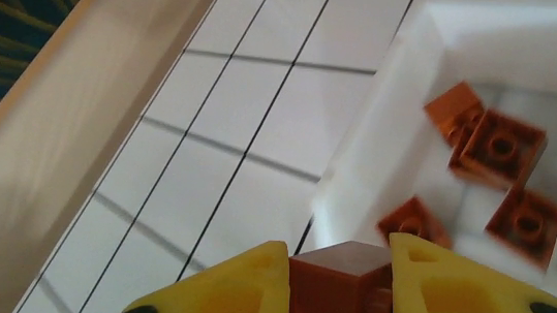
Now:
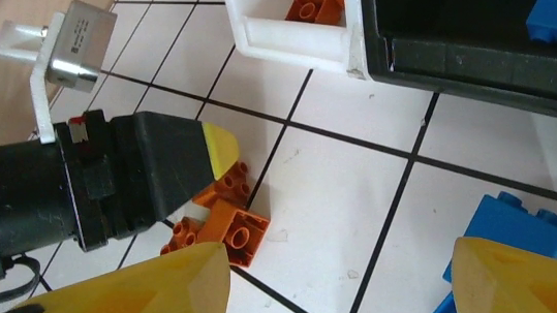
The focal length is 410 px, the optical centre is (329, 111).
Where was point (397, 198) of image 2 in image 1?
out of view
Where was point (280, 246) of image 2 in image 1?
out of view
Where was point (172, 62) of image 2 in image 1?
[218, 233]
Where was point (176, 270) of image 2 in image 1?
on the gripper
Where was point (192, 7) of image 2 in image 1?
[241, 159]
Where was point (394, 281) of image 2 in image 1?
out of view
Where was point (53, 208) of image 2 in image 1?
moved
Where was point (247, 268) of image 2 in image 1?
out of view
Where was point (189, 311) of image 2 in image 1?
on the gripper
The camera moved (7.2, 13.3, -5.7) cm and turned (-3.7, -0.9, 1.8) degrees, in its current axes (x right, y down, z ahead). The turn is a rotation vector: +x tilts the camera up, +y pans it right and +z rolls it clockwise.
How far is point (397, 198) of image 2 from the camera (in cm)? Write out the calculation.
Same point in image 1: out of view, so can't triangulate
Depth ≈ 22.0 cm
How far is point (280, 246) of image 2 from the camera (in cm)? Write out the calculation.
Same point in image 1: out of view, so can't triangulate
Depth ≈ 24.6 cm
